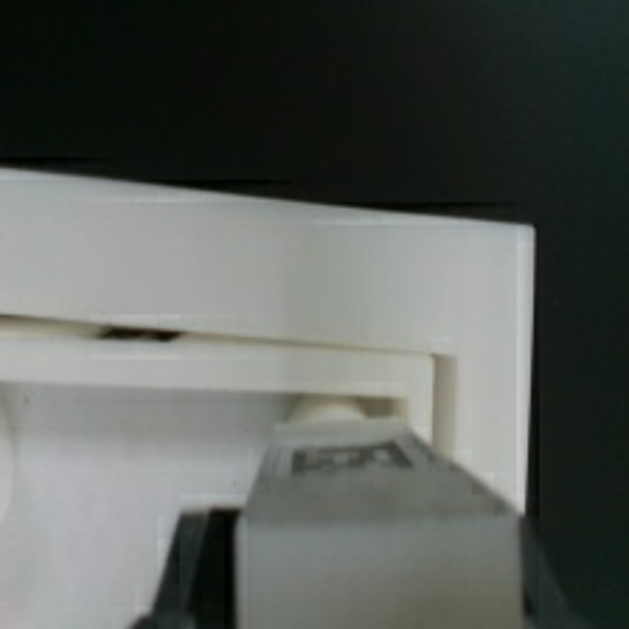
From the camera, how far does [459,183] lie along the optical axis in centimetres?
14.7

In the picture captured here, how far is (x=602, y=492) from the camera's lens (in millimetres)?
153

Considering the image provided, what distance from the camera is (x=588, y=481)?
15.2 cm

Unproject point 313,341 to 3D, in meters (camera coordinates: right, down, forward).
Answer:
(-0.002, 0.005, 0.119)

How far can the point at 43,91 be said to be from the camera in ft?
0.451

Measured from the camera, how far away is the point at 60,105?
0.138 metres

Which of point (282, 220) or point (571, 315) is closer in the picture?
point (282, 220)

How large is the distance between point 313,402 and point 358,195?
0.042 meters

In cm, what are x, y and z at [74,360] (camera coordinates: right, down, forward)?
(-6.3, 0.7, 11.4)

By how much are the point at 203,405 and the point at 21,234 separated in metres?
0.056

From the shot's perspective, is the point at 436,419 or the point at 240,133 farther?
the point at 240,133

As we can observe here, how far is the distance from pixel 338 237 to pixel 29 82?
101 mm

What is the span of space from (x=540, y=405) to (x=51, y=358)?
5.86 inches

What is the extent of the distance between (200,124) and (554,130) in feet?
0.380

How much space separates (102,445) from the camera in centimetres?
14.0

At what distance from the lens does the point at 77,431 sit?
13.9cm

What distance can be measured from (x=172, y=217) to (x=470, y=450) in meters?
0.087

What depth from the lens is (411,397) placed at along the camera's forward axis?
12.1cm

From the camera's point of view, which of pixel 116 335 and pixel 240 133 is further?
pixel 240 133

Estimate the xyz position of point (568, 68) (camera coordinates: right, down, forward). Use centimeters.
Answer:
(8.3, -4.5, 14.8)

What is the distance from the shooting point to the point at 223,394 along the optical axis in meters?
0.141
